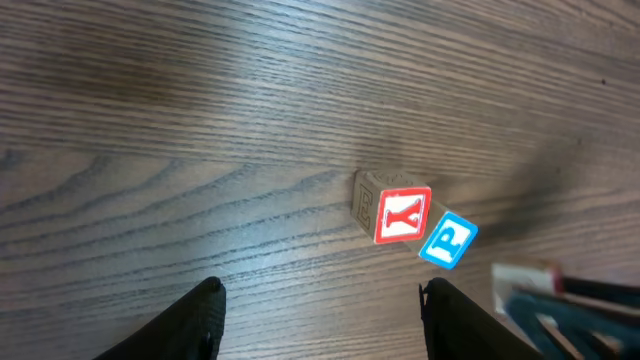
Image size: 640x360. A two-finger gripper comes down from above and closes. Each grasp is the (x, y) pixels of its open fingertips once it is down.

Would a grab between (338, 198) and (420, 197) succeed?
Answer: Yes

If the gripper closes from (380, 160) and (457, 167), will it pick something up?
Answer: No

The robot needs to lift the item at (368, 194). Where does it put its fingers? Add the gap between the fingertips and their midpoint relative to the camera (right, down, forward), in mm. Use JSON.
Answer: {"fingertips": [[382, 251], [413, 139]], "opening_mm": 71, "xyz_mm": [44, 10, 190]}

